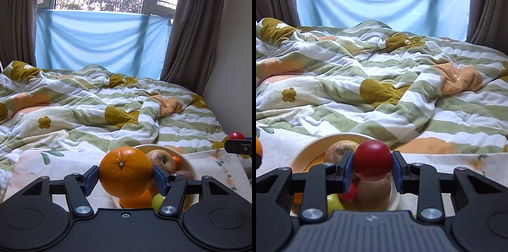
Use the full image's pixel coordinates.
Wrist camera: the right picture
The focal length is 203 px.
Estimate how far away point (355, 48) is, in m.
0.982
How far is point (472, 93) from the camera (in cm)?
73.9
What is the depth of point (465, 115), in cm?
66.9
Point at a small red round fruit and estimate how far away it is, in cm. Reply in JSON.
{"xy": [372, 162], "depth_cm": 12.2}
